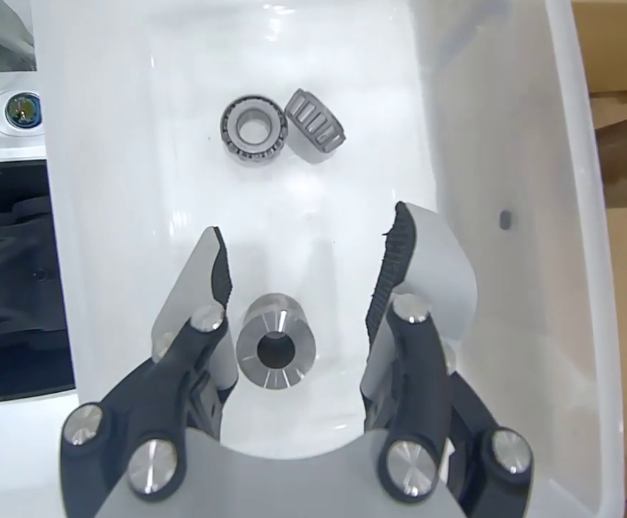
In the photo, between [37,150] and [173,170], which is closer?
[173,170]

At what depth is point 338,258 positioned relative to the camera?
0.212m

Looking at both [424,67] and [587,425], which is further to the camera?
[424,67]

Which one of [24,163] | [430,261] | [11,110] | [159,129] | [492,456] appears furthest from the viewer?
[24,163]

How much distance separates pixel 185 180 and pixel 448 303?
0.165m

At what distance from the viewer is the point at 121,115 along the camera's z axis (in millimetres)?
185

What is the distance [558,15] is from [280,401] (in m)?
0.232

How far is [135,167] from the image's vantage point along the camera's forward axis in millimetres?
193

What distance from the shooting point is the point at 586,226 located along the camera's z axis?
125 millimetres

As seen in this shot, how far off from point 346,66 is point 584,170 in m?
0.143

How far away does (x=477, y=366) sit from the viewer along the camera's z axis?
0.208m

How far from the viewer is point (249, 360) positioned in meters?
0.163

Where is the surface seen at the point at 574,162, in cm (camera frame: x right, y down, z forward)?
(9.6, -3.5, 12.3)

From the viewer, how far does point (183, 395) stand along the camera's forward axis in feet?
0.236

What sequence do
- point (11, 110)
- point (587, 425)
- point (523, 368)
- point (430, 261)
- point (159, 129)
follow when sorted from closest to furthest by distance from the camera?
point (430, 261) < point (587, 425) < point (523, 368) < point (159, 129) < point (11, 110)

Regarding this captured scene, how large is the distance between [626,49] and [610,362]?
0.576 feet

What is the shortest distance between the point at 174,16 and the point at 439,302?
221mm

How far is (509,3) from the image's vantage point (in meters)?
0.134

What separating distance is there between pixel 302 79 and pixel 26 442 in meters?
0.527

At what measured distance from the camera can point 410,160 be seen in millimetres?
211

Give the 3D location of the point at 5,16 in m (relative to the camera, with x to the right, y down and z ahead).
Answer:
(-0.479, -0.372, 0.450)

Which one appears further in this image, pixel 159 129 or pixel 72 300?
pixel 159 129

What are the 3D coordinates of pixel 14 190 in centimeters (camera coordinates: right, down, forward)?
(-43.2, -9.7, 45.6)
